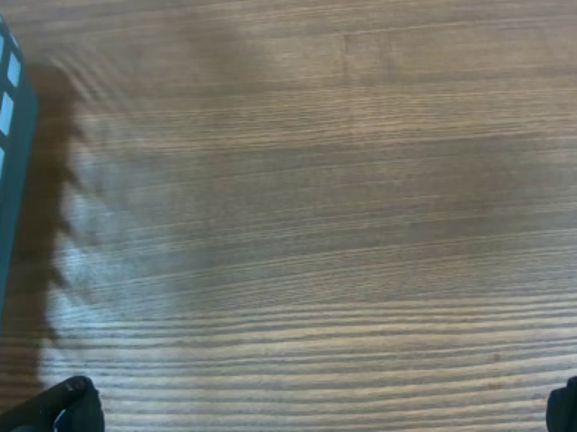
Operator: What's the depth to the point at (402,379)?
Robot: 30.1 cm.
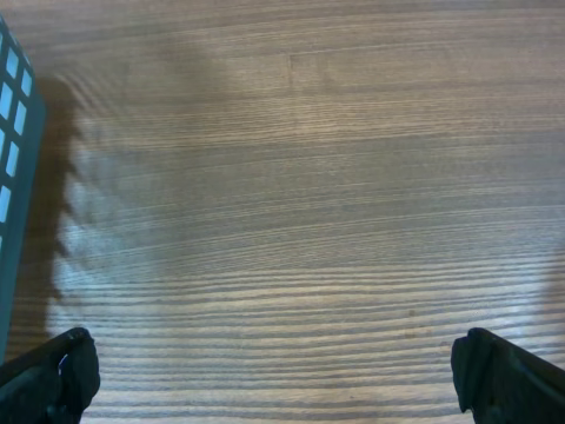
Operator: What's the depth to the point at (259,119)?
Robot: 36.9 cm.
